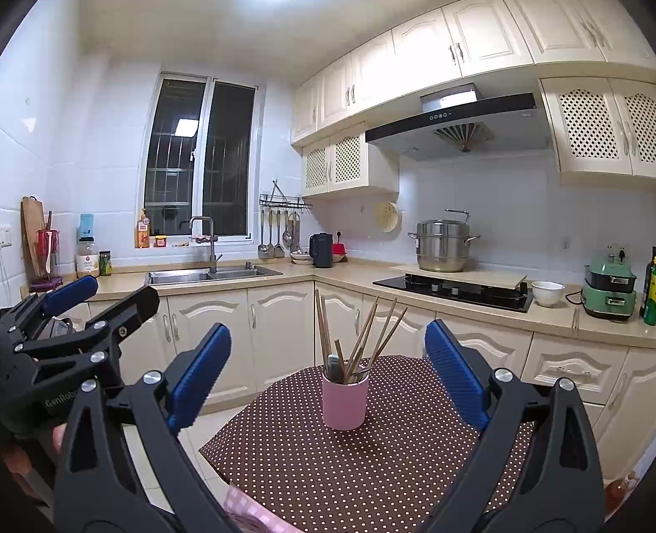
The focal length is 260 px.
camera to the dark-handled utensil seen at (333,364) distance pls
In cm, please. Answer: 35.9
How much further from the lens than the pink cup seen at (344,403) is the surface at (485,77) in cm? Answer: 34.4
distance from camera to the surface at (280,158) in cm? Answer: 190.0
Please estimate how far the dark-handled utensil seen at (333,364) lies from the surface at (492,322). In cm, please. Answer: 66.6
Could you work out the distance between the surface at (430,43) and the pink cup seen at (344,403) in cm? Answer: 150.7
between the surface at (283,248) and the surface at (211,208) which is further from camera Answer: surface at (283,248)
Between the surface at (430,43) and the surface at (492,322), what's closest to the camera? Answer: surface at (492,322)
